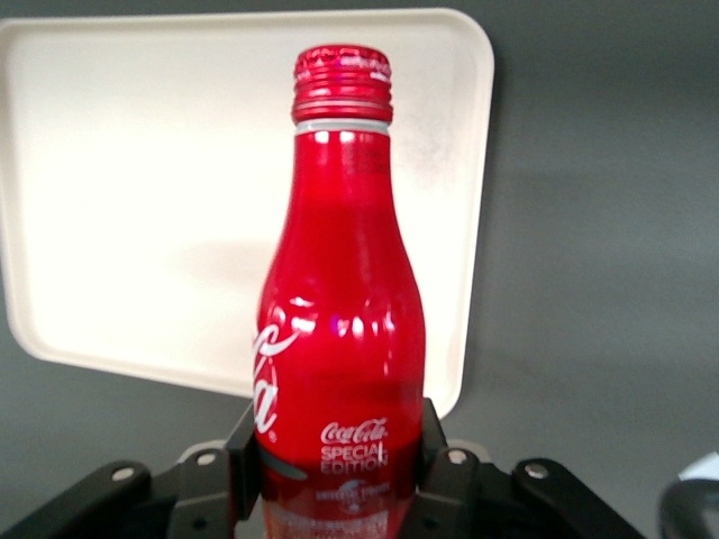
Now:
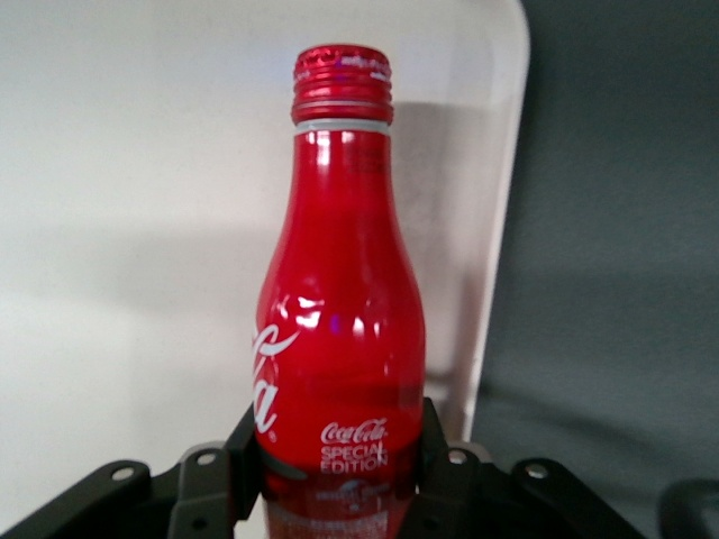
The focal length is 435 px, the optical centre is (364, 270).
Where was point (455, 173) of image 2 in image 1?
[457, 135]
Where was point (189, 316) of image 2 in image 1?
hidden
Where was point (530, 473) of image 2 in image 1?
on the gripper
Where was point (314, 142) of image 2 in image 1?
moved
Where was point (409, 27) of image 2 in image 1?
[426, 50]
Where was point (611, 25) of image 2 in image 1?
[544, 42]
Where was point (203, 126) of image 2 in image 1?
hidden
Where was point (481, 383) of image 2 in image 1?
[477, 259]
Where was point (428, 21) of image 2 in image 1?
[438, 46]
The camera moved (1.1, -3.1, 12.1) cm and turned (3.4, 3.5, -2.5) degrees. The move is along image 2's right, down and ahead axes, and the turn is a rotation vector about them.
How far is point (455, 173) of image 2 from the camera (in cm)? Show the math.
Same point in image 1: (457, 135)
Lens distortion: small
Without the rotation = (457, 135) rotated by (-3.4, -3.5, 2.5) degrees = (433, 168)
Shift in x = 433 - 455 = -22 px
Pixels from centre = 433 - 364 = 69 px
Depth = (focal length · move right - pixels from centre · move ahead) / shift = (435 · 1.1 - 69 · 12.1) / (-22) = (478.5 - 834.9) / (-22) = -356.4 / (-22) = 16.2 cm
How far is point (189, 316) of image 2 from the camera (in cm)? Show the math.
Same point in image 1: hidden, so can't triangulate
Estimated depth ≈ 18.4 cm
